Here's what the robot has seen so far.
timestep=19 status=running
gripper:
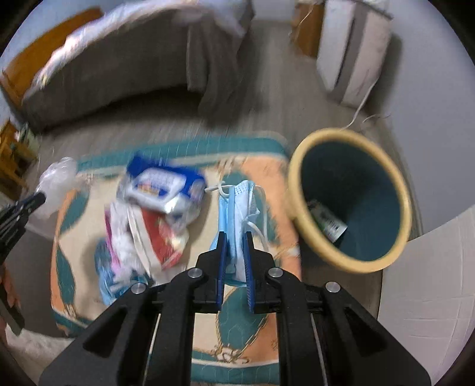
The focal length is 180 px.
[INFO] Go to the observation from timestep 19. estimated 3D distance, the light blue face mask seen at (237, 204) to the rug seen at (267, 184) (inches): 6.2
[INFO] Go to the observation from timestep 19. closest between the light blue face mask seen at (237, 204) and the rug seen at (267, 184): light blue face mask
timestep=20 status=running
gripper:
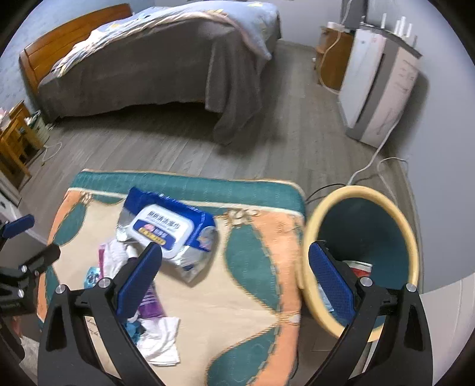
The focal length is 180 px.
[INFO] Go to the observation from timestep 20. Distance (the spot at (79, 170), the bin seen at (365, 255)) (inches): 45.5
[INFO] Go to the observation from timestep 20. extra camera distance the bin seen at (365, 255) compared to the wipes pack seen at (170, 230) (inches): 4.1
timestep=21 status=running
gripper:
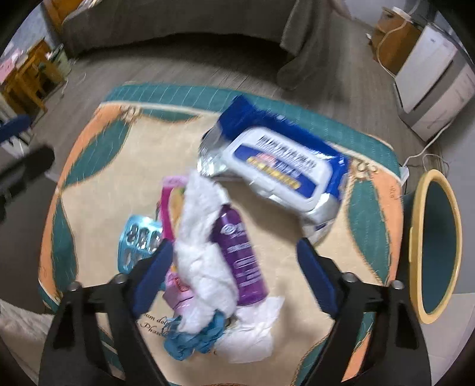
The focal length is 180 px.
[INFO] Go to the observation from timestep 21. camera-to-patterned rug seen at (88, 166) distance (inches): 7.8
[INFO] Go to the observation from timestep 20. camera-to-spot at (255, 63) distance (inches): 23.2
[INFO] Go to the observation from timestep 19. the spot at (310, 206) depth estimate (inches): 18.4
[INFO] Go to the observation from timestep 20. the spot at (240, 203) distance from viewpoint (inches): 11.1
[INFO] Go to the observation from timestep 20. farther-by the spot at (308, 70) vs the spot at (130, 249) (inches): 42.4
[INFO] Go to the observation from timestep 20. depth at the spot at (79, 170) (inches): 25.8
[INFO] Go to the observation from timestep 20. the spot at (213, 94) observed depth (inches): 21.3
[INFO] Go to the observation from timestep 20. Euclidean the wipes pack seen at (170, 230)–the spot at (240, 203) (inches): 4.5
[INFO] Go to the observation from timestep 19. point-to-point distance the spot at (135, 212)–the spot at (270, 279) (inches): 8.6
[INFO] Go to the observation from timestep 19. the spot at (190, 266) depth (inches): 9.6
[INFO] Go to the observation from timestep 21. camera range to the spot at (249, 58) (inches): 23.9
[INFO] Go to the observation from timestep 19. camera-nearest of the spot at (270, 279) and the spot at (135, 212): spot at (270, 279)
